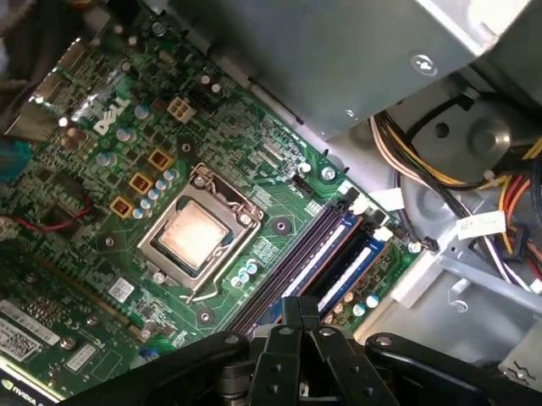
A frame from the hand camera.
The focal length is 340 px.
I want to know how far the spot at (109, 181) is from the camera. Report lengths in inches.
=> Maybe 7.9in.
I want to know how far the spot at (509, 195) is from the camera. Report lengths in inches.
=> Maybe 6.9in.
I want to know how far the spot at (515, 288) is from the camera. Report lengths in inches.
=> Maybe 5.9in.
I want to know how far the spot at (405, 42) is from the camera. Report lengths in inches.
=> Maybe 3.0in.
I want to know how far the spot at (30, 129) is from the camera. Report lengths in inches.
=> Maybe 7.6in.
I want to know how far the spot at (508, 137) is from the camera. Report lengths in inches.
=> Maybe 8.7in.
